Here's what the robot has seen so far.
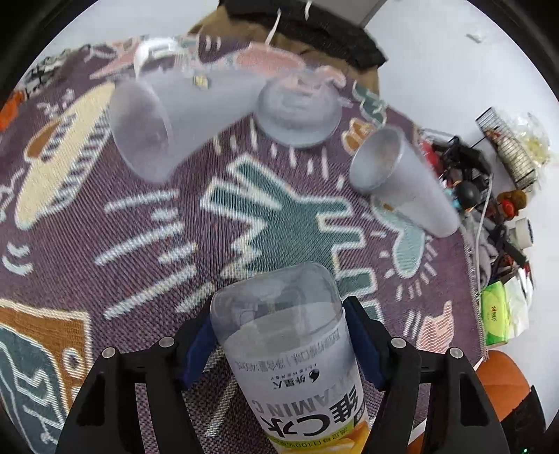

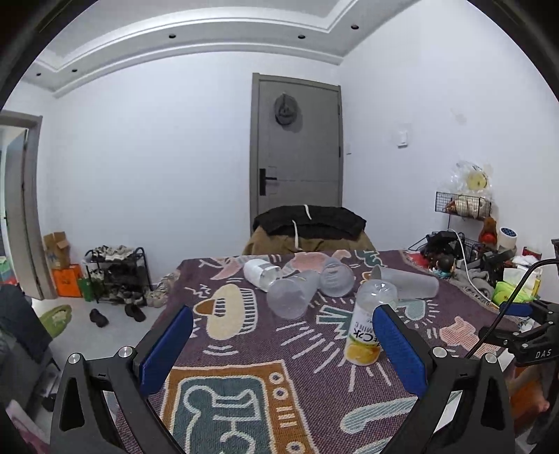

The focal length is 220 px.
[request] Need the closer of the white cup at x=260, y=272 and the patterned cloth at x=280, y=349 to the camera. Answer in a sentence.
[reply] Of the two, the white cup at x=260, y=272 and the patterned cloth at x=280, y=349, the one nearest the camera is the patterned cloth.
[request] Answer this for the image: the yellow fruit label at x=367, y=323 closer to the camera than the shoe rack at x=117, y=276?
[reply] Yes.
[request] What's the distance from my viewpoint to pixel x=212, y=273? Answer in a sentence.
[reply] From the viewpoint of this photo, pixel x=212, y=273 is 60.7 cm away.
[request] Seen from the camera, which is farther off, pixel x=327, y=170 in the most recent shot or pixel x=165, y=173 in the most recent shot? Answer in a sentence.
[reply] Checking pixel x=327, y=170 in the most recent shot against pixel x=165, y=173 in the most recent shot, the farther from the camera turns out to be pixel x=327, y=170 in the most recent shot.
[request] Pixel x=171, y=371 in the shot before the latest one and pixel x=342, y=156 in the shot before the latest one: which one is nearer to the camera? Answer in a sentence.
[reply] Of the two, pixel x=171, y=371 in the shot before the latest one and pixel x=342, y=156 in the shot before the latest one, the one nearest the camera is pixel x=171, y=371 in the shot before the latest one.
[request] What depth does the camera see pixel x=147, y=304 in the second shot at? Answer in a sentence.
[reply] The distance between the lens and pixel x=147, y=304 in the second shot is 161.5 cm.
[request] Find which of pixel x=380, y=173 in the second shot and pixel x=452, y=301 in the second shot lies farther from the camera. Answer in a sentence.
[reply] Comparing pixel x=452, y=301 in the second shot and pixel x=380, y=173 in the second shot, the more distant object is pixel x=380, y=173 in the second shot.
